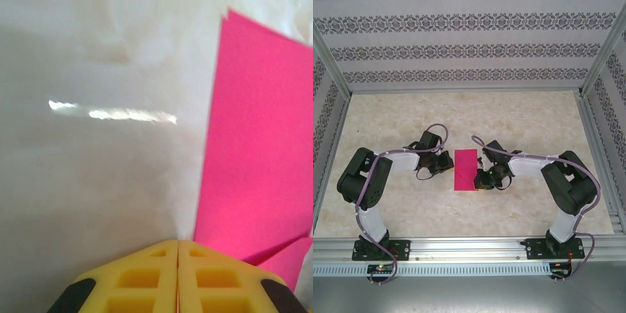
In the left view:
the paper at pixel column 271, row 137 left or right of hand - Right
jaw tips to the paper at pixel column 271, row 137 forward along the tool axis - 1.4 inches
